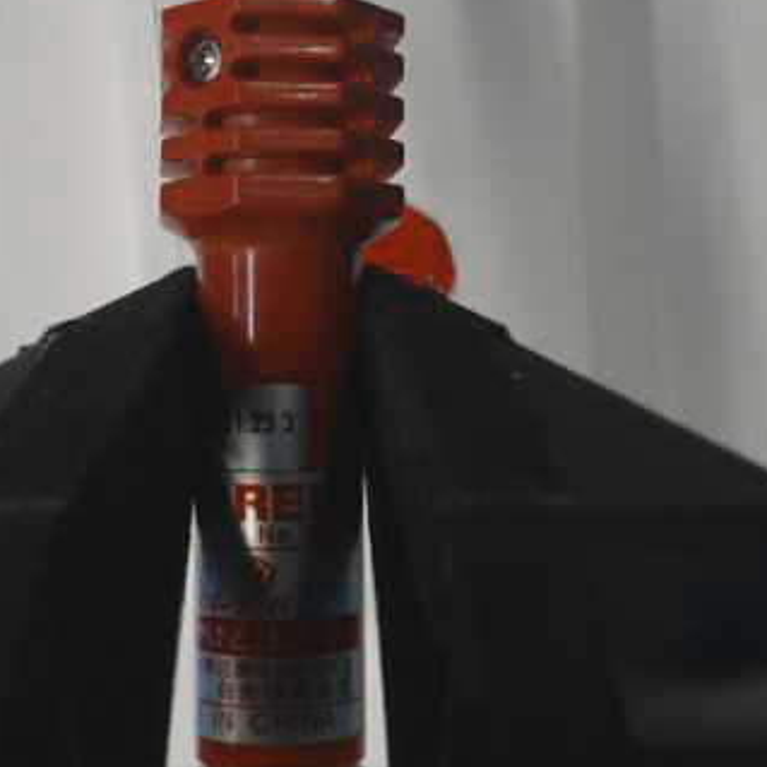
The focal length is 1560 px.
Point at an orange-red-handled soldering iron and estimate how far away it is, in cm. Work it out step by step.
Pixel: (280, 140)
Opposite edges: (164, 217), (395, 217)
Size in pixels = 395 - 164 = 231 px
Physical size ≈ 2.2 cm
Depth = focal length * physical size / size in pixels = 1560 * 2.2 / 231 = 14.9 cm
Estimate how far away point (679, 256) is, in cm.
22.3
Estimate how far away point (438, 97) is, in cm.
20.2
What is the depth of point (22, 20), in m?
0.22
